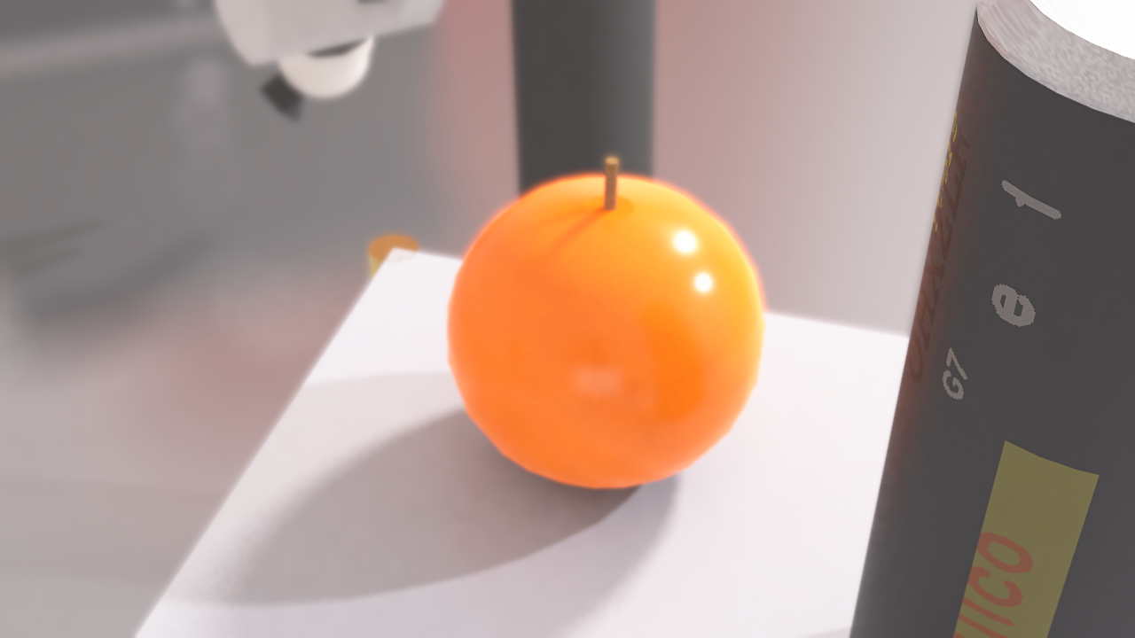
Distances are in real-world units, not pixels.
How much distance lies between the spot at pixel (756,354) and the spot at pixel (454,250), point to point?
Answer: 946 mm.
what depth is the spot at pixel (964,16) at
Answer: 1594 mm.
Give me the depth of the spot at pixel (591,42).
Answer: 694 mm.
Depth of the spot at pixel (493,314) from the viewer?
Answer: 266 mm.
